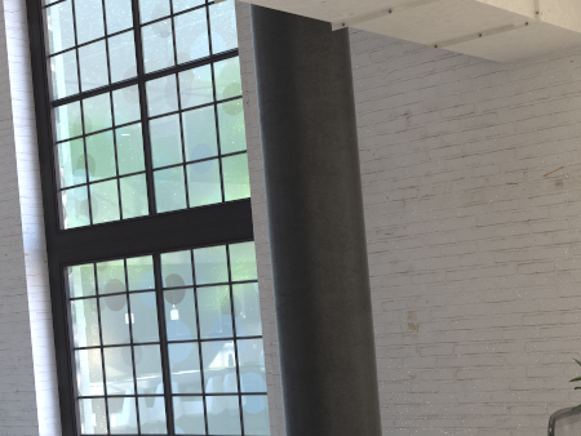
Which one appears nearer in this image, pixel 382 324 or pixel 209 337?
pixel 382 324

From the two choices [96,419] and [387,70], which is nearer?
[387,70]

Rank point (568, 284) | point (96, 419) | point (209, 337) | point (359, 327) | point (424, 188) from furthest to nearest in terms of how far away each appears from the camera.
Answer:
point (96, 419) > point (209, 337) > point (424, 188) > point (568, 284) > point (359, 327)

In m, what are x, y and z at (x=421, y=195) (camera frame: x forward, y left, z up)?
(7.36, -0.81, 0.13)

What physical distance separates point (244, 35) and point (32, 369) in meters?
3.42

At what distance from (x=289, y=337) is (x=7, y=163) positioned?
4.44 meters

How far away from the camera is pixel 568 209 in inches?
268

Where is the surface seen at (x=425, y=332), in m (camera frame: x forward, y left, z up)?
(7.33, -0.84, -0.72)

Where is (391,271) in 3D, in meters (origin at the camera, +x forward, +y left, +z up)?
(7.48, -0.64, -0.35)

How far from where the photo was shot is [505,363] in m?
7.01

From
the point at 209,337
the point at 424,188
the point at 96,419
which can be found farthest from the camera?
the point at 96,419

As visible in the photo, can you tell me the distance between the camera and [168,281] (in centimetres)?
904

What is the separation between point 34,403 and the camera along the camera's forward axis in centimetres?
950

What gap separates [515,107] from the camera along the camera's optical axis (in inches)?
276

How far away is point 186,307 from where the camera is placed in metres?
8.93

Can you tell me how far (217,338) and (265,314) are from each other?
2.60 ft

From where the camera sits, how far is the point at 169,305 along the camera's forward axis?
29.6ft

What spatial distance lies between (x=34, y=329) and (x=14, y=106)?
1.92 meters

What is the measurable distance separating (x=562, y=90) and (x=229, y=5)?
2.86 m

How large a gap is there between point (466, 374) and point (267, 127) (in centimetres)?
207

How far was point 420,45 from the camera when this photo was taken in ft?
24.3

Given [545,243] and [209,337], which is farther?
[209,337]

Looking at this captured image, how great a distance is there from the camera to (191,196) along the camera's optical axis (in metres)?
8.91
